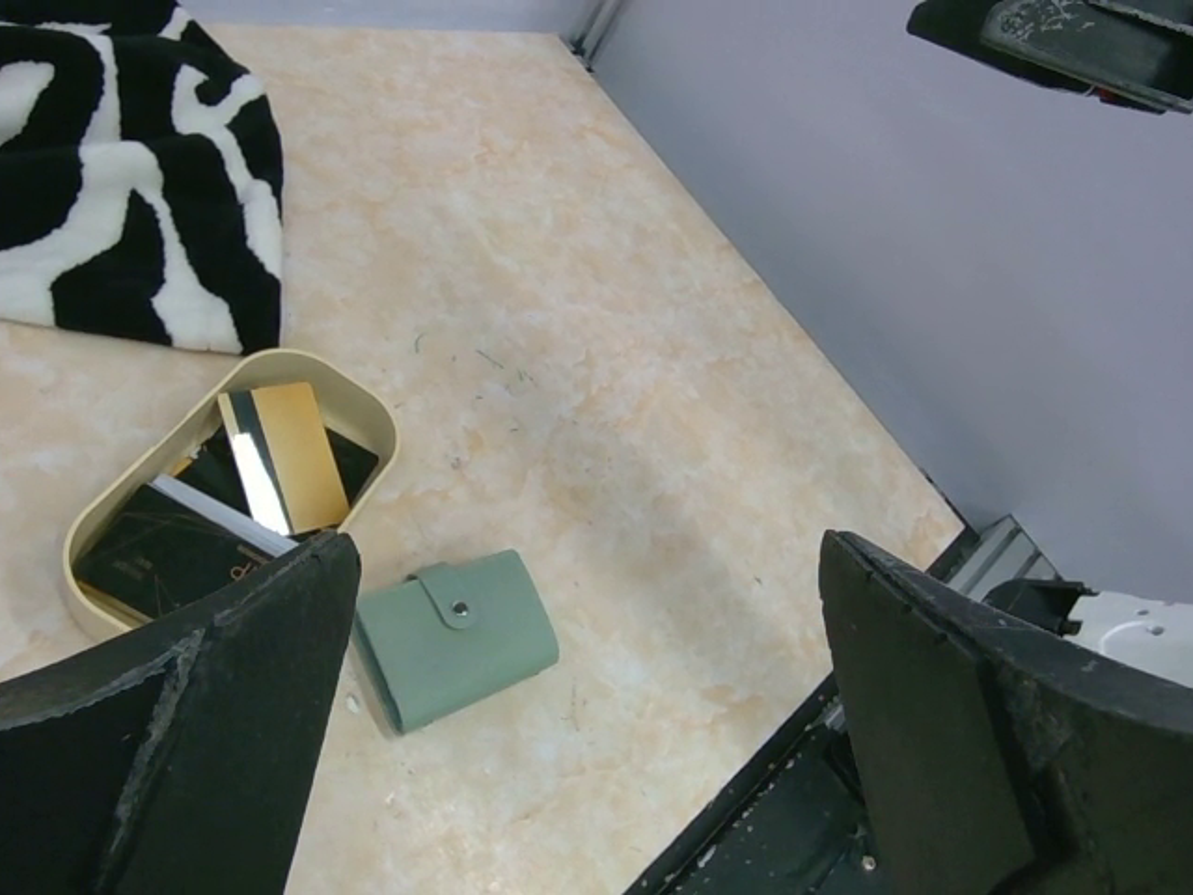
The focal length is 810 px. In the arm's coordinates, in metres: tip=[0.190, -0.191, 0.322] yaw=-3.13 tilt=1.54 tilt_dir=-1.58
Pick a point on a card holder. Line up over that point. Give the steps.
Card holder: at (453, 633)
Going straight down, the gripper lands at: (291, 863)
Error right in the image ~ 0.059 m
Error up in the image ~ 0.119 m
Image right, in the arm's axes = (cos(yaw), sin(yaw)) = (cos(-3.13), sin(-3.13)) = (-1.000, -0.012)
Image up, in the arm's axes = (-sin(yaw), cos(yaw)) = (0.012, -1.000)
Move = error right * image right + error up * image up = 0.059 * (-1.000, -0.012) + 0.119 * (0.012, -1.000) = (-0.058, -0.120) m
Goal = tip + move = (0.190, -0.191) + (-0.058, -0.120) = (0.132, -0.311) m
Distance to move = sqrt((-0.058)**2 + (-0.120)**2) = 0.133 m
Lined up to begin with (within 0.02 m)? 0.133 >= 0.02, so no
